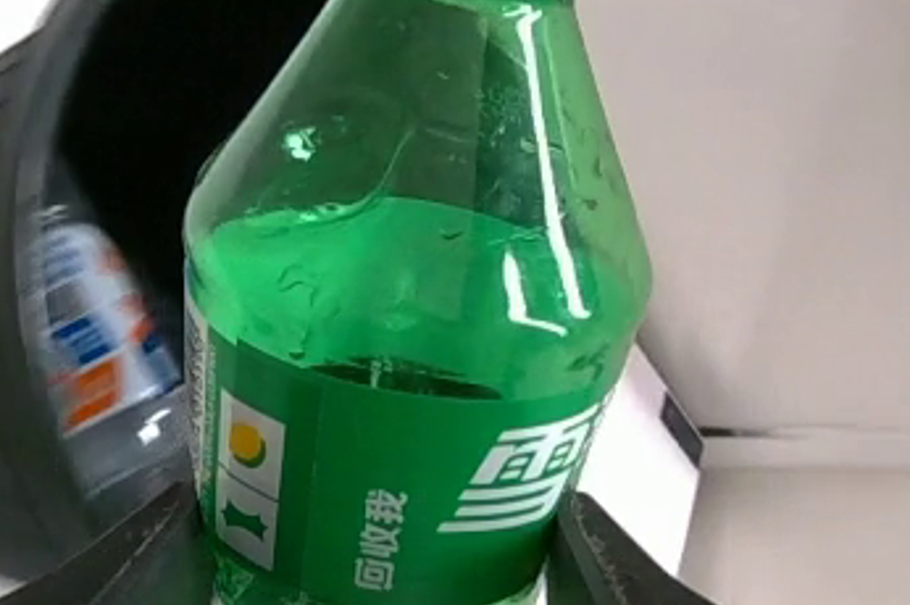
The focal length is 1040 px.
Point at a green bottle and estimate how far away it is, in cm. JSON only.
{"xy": [422, 277], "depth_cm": 10.7}
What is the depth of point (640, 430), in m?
1.003
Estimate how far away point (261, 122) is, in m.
0.114
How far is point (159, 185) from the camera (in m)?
0.436
